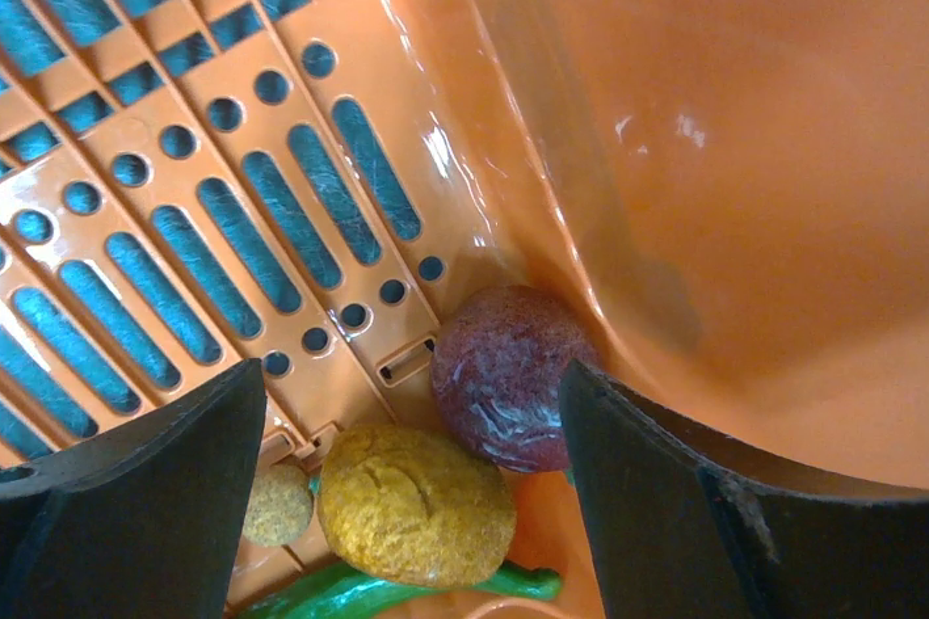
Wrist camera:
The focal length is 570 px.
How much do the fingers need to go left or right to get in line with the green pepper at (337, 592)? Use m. Left: 0.028m
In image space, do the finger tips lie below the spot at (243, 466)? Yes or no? No
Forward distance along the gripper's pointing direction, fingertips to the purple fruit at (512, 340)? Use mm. 18mm
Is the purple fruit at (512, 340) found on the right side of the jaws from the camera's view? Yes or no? Yes
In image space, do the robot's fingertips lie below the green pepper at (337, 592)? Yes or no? No
